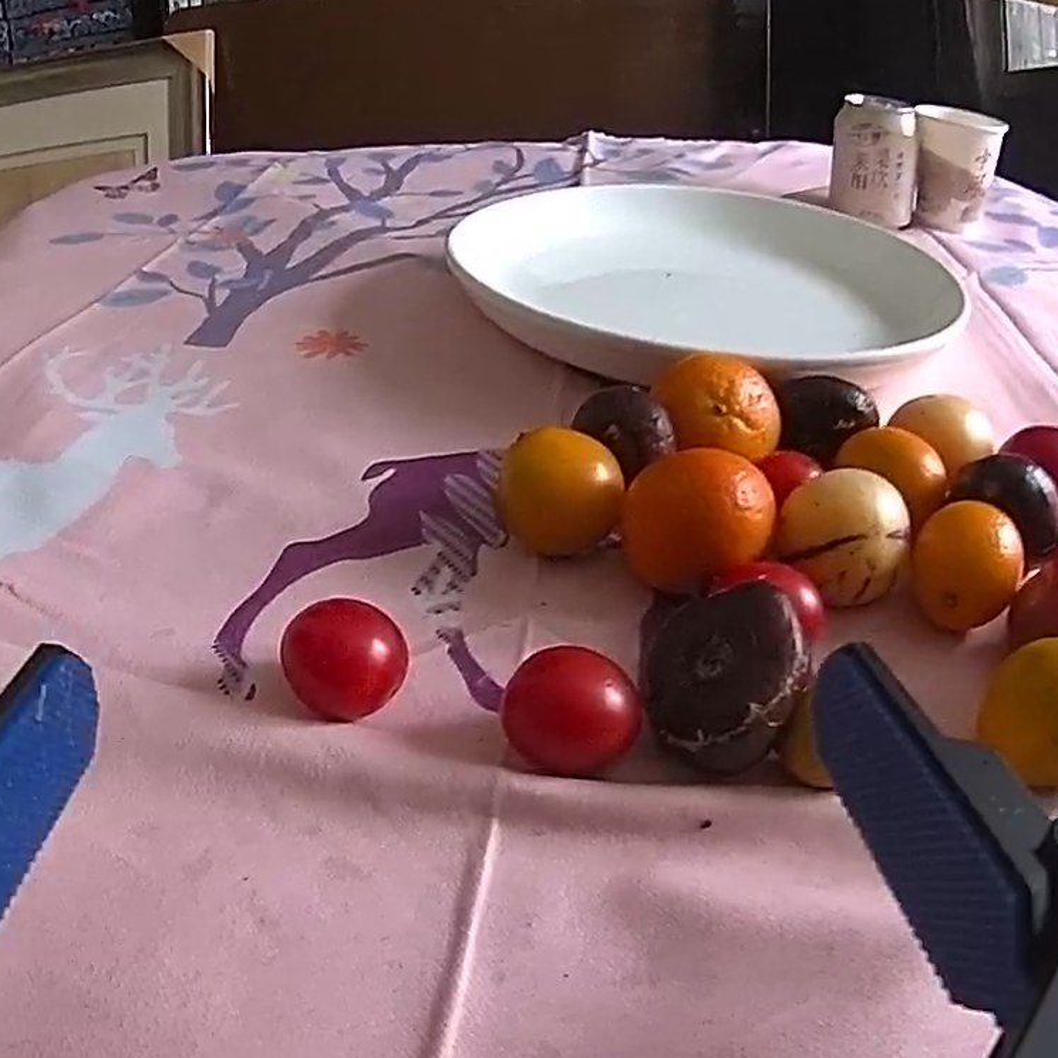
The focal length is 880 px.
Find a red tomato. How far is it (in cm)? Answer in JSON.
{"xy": [342, 644], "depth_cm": 20.0}
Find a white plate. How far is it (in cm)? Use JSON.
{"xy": [610, 279], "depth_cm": 45.1}
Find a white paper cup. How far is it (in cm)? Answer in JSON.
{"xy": [959, 144], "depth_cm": 52.3}
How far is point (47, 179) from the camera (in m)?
1.264
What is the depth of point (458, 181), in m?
0.650
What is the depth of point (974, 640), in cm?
21.4
